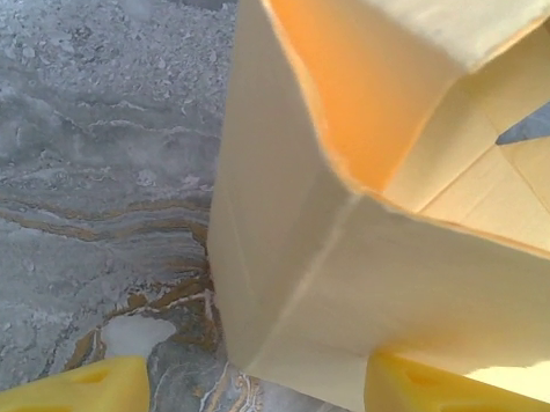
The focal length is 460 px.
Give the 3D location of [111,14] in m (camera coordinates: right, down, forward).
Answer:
(-0.062, -0.073, 0.169)

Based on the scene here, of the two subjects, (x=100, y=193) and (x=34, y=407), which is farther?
(x=100, y=193)

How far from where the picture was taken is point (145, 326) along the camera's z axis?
5.26 inches

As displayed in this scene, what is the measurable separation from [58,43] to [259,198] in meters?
0.118

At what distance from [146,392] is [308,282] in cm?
4.7

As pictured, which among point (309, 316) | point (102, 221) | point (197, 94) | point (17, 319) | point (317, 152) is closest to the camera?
point (317, 152)

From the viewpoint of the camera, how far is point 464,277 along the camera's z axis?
6.4 centimetres

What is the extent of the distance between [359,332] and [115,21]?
0.147 m

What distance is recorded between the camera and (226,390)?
138mm

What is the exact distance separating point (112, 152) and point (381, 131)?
0.107 m

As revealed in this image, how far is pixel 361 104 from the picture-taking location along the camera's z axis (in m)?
0.069

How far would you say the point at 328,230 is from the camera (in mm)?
60

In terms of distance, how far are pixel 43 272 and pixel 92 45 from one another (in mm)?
84

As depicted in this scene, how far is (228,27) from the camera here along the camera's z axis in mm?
194

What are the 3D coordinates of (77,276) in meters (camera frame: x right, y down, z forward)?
(-0.058, 0.021, 0.130)

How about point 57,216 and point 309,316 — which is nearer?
point 309,316

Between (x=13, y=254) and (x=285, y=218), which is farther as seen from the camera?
(x=13, y=254)

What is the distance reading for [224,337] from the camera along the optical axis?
14.3 cm

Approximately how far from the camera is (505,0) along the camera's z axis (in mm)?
64

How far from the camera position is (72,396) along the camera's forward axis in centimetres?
7.0

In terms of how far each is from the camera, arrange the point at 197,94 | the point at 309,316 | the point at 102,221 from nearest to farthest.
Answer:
the point at 309,316 → the point at 102,221 → the point at 197,94

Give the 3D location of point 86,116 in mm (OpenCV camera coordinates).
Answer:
(-64, -30, 150)
